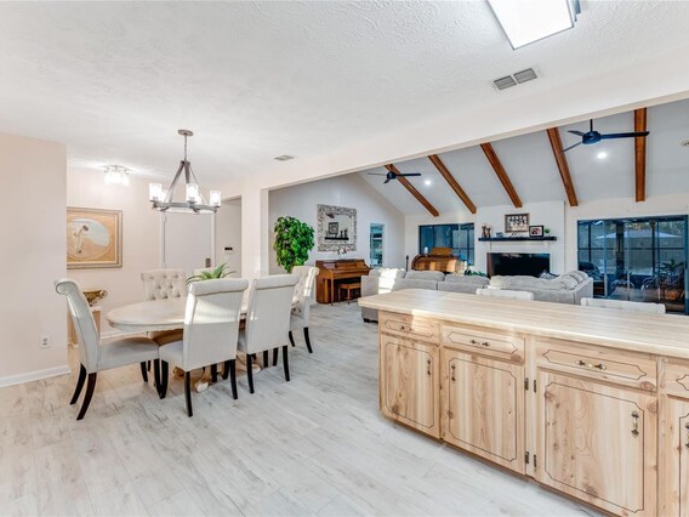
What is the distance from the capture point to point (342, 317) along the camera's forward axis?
6189 mm

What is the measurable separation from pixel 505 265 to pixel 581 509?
7568 mm

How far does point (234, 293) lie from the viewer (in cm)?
279

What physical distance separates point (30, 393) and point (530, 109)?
500 cm

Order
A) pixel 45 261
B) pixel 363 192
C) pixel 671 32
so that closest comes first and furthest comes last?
pixel 671 32 < pixel 45 261 < pixel 363 192

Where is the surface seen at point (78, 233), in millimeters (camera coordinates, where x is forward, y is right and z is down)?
(4867, -3769, -354)

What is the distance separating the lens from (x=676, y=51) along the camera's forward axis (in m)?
2.01

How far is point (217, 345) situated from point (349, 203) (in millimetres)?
6538

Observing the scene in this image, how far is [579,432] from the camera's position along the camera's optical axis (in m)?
1.57

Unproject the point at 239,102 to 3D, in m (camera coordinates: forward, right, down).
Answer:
(2.78, -0.86, -1.29)

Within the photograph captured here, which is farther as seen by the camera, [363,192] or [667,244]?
[363,192]

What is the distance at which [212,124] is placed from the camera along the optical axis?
324 cm

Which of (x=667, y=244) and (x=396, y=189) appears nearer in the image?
(x=667, y=244)

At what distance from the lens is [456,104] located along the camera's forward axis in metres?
2.83

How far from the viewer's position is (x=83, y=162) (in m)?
4.51

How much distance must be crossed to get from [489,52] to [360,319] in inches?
181

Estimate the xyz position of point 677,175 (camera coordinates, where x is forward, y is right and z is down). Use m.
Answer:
(5.96, 6.21, -1.55)

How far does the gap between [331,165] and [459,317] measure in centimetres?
296

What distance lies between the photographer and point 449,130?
3.14m

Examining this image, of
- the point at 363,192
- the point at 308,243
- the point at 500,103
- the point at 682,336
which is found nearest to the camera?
the point at 682,336

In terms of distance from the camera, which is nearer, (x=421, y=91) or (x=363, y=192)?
(x=421, y=91)

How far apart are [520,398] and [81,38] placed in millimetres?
3144

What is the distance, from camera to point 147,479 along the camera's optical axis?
1.93m
